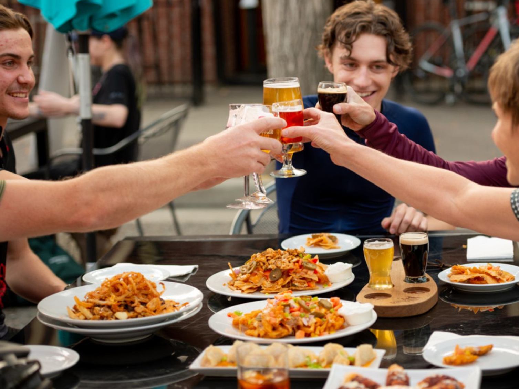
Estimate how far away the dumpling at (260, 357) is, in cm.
165.7
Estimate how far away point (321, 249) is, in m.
3.00
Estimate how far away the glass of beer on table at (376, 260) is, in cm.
246.5
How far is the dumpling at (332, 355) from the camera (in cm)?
192.7
